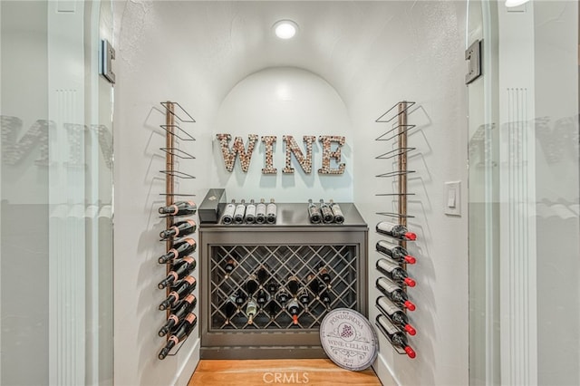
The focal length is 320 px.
the white switch plate at 452,198 longest dimension ... 0.11 meters
longest side of the wall-mounted wine rack at 170,184 ... 1.11 meters
the black box on counter at 211,206 camera depth ... 1.86 meters
viewer distance to the wall-mounted wine rack at 170,184 ... 1.40 meters
